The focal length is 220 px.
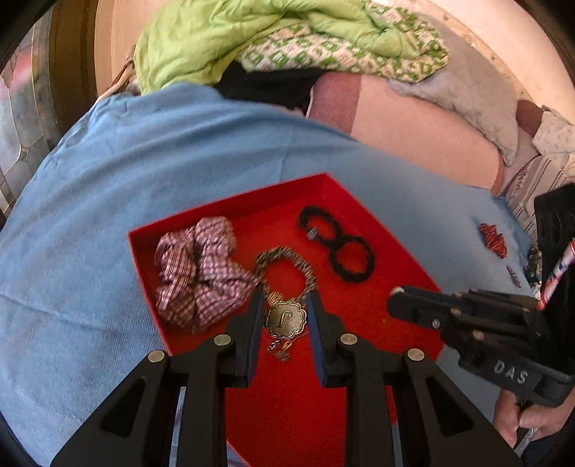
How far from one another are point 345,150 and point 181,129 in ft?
1.025

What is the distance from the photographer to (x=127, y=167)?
22.6cm

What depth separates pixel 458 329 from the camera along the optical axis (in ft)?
0.270

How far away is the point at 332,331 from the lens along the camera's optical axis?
85 mm

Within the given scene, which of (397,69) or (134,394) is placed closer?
(134,394)

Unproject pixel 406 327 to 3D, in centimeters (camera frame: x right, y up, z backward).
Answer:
(12.7, -9.1, -19.3)

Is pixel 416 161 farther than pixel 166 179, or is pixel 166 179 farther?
pixel 416 161

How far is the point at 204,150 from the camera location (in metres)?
0.285

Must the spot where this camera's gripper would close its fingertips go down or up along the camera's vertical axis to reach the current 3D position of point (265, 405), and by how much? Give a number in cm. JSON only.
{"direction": "down", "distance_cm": 8.6}

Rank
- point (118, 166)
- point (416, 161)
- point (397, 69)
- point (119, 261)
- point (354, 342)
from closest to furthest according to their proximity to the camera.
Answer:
point (354, 342) < point (119, 261) < point (118, 166) < point (397, 69) < point (416, 161)

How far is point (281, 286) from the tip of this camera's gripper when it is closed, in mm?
61

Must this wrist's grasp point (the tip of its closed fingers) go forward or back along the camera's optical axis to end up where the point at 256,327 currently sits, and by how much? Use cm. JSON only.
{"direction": "back", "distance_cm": 4.1}

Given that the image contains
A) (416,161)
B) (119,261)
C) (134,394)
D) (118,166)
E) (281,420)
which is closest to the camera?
(134,394)

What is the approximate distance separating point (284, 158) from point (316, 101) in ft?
0.897

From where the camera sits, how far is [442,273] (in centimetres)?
25.6

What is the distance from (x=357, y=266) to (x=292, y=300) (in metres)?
0.089

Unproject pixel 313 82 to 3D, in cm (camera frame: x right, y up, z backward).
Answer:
(7.0, 39.4, -44.5)

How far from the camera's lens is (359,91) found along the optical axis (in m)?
0.421

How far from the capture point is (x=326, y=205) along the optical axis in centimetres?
27.8

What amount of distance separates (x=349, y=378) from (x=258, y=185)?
9.85 inches

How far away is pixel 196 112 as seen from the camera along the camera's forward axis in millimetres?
318

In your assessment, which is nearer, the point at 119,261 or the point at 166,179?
the point at 119,261

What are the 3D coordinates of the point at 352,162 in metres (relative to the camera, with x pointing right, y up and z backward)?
(0.125, 0.147, -0.386)

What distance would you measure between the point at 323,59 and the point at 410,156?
0.345 metres

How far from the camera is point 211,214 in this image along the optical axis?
0.644 feet

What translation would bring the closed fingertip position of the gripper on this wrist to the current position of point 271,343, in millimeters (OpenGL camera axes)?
(-11, -45, -28)

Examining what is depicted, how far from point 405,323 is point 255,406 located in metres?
0.166
